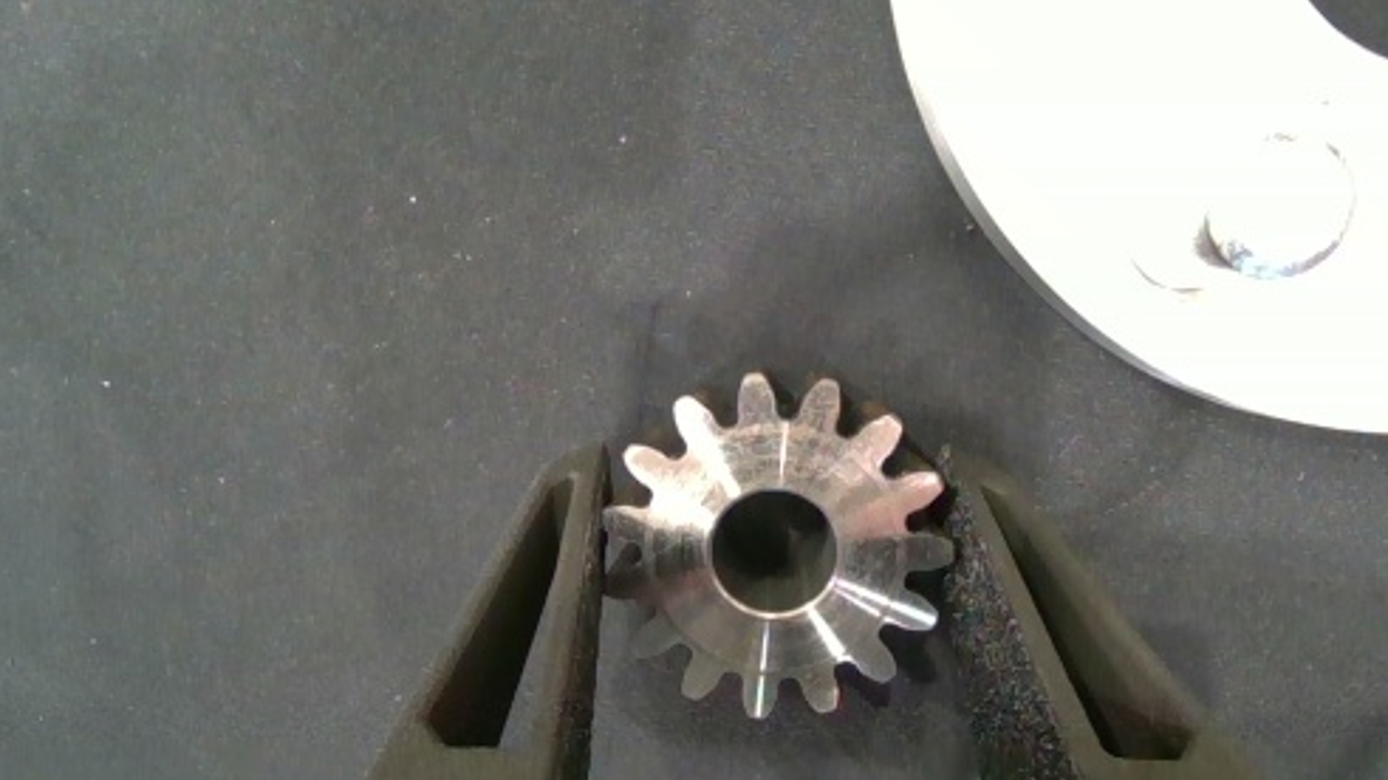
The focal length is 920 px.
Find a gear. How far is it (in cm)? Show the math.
Pixel: (770, 549)
Edge pixels: (621, 551), (943, 536)
Size in pixels = sqrt((943 - 621)^2 + (551 - 536)^2) = 322 px
Physical size ≈ 4.1 cm
Depth = focal length * physical size / size in pixels = 920 * 4.1 / 322 = 11.7 cm
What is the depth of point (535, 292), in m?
0.128
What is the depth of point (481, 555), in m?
0.136
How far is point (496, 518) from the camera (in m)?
0.135
